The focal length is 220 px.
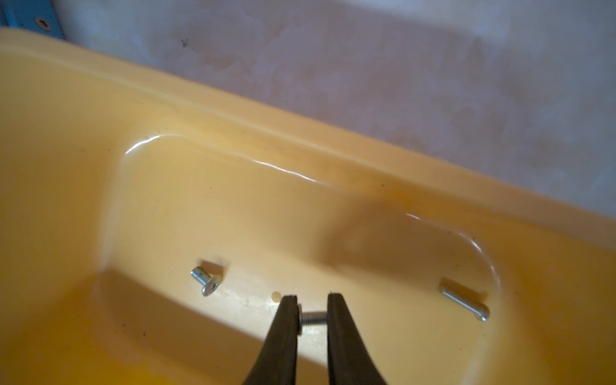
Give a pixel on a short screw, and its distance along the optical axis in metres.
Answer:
[205,282], 0.128 metres

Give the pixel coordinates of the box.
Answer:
(233, 110)

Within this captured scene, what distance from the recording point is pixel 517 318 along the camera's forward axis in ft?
0.33

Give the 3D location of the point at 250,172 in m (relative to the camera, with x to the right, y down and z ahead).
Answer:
(-0.033, -0.009, 0.121)

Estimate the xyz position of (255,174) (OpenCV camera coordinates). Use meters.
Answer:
(-0.030, -0.008, 0.120)

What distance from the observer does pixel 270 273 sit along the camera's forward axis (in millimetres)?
124

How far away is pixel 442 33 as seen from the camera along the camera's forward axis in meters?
0.11

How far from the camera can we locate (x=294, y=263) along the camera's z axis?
0.401 feet

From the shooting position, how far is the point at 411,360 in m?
0.12

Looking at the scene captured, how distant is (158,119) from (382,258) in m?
0.14

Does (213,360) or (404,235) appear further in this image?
(213,360)

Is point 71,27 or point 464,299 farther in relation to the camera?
point 71,27

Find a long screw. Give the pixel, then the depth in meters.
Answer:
[465, 304], 0.110 meters

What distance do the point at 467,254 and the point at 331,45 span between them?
12.3 cm

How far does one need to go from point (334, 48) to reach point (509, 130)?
0.10 m

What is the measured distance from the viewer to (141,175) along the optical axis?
129 mm

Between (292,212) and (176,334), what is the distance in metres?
0.11

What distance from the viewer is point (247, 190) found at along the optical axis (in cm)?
12.2

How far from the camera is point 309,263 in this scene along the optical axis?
0.12m
